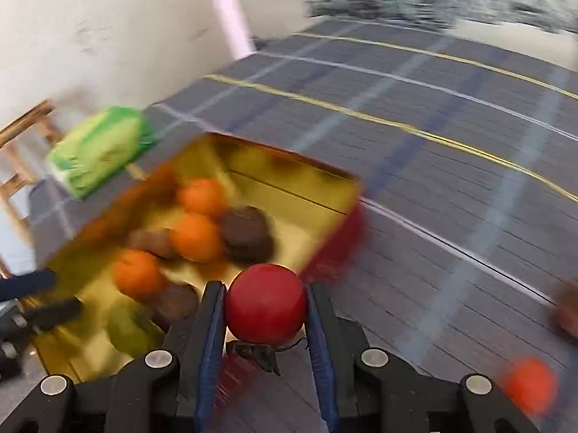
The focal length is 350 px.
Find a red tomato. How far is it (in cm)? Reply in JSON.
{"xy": [264, 303], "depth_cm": 10.4}
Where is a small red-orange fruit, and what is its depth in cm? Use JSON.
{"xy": [530, 385], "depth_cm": 12.1}
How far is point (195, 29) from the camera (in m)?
1.065
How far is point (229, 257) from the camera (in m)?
0.277
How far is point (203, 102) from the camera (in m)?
0.520
